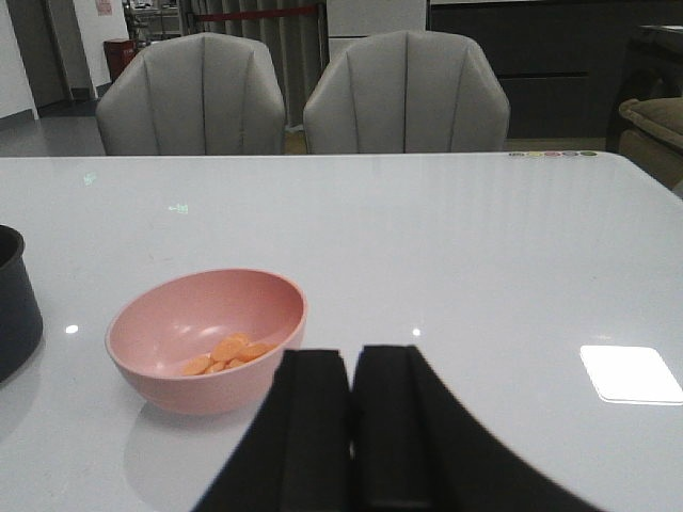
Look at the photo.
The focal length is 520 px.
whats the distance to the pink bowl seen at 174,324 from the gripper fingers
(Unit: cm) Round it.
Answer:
32 centimetres
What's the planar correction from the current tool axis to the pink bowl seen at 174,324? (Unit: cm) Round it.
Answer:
left: 13 centimetres, then down: 13 centimetres
